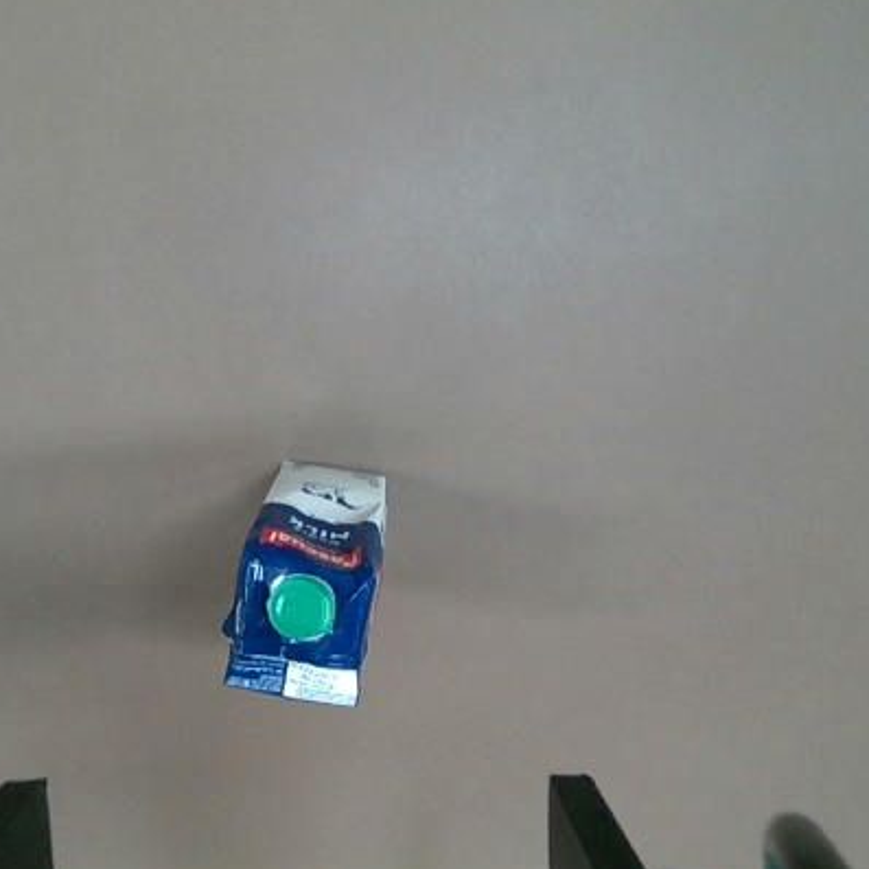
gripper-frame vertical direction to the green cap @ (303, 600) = down
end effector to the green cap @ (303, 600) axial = 0.25 meters
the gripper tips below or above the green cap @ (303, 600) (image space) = below
